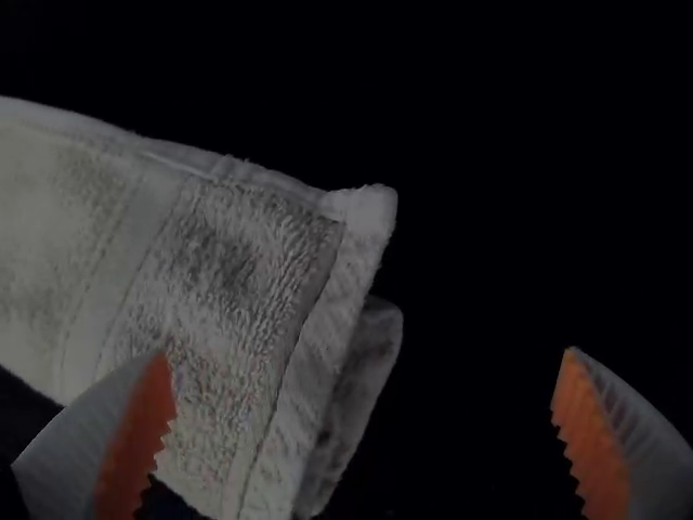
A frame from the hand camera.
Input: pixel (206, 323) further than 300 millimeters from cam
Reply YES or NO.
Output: NO
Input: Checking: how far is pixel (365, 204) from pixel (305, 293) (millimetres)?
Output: approx. 27 millimeters
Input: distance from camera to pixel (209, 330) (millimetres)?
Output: approx. 152 millimeters
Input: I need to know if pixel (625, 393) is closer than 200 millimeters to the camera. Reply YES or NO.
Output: YES
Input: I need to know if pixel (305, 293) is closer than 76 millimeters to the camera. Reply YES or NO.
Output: NO
